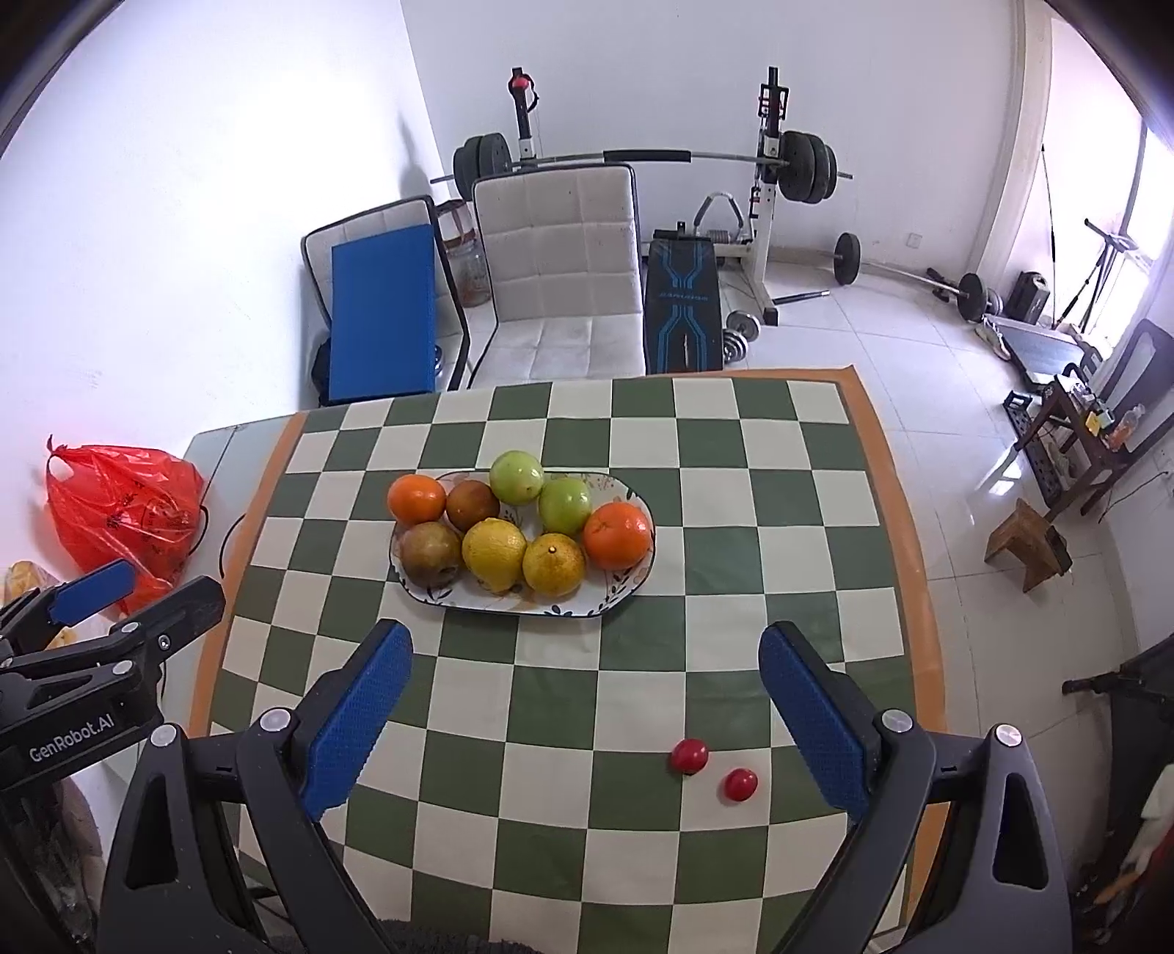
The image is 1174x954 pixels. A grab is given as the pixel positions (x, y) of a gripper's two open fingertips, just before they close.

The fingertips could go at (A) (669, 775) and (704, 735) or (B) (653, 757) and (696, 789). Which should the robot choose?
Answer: A

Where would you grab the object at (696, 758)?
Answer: [[684, 786], [693, 727]]

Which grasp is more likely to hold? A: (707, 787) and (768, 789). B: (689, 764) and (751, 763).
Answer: A

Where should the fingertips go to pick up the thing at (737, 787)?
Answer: [[728, 810], [750, 756]]

